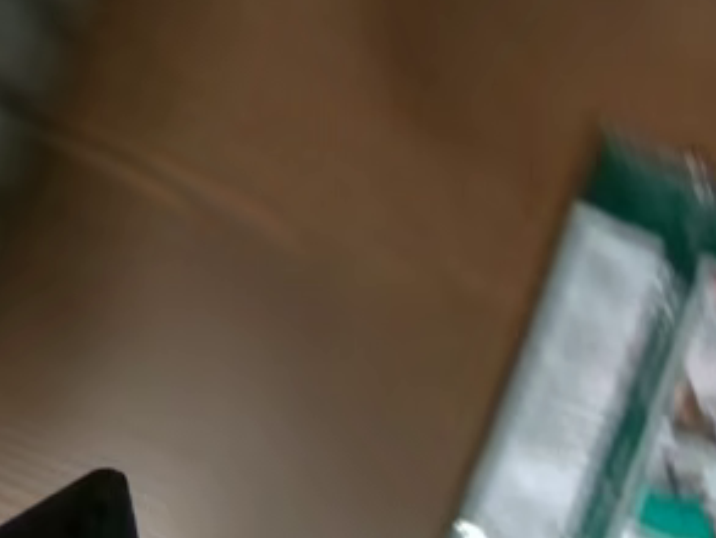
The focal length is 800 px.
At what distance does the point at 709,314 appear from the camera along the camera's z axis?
0.40m

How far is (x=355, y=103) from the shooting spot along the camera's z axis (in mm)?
405

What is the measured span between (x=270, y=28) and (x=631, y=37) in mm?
195

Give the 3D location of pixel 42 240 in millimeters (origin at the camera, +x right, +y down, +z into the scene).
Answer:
(-147, -14, 393)

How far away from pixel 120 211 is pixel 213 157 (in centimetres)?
5.1

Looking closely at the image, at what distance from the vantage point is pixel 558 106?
1.354ft

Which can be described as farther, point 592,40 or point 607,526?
point 592,40

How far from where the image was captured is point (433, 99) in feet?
1.34

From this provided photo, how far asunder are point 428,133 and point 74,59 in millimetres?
177

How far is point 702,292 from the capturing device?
15.77 inches

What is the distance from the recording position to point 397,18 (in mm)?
409

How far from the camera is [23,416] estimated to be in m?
0.39

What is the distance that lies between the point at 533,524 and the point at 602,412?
0.07 metres

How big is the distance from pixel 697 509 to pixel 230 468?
0.761 feet

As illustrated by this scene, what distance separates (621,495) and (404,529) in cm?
10.9

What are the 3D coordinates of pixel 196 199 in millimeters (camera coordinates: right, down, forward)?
(-77, -35, 398)

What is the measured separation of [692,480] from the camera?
0.39 m

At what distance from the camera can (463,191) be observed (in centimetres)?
40.7

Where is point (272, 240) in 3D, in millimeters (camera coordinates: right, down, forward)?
(-41, -14, 400)
